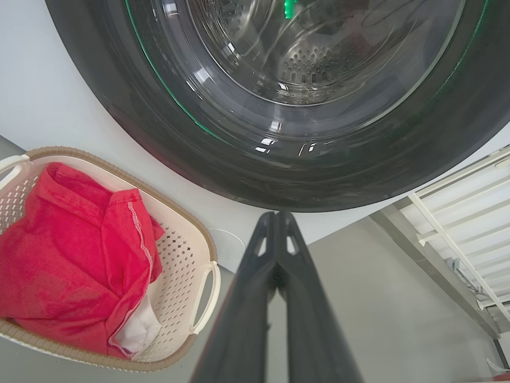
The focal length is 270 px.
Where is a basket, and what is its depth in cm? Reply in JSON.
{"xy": [191, 248], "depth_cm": 45.9}
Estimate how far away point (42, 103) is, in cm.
36.5
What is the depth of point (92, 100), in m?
0.354
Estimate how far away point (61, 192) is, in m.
0.355
